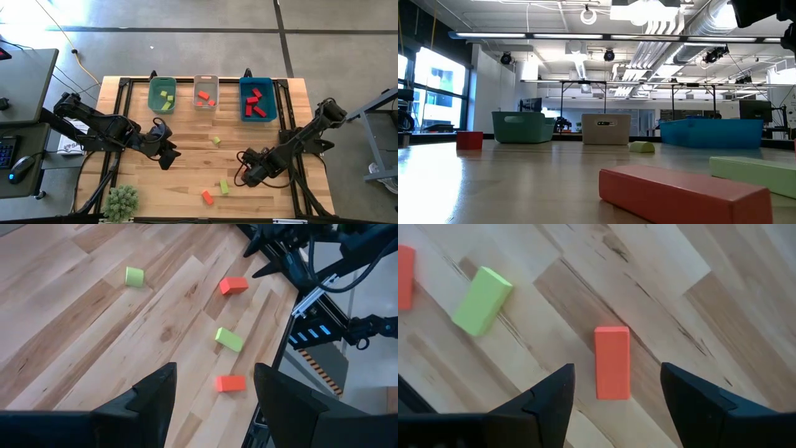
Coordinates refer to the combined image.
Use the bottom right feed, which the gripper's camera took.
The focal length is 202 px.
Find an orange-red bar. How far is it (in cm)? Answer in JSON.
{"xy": [613, 362], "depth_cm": 17.0}
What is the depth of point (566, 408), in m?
0.09
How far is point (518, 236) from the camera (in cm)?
18.9
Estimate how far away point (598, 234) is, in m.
0.18
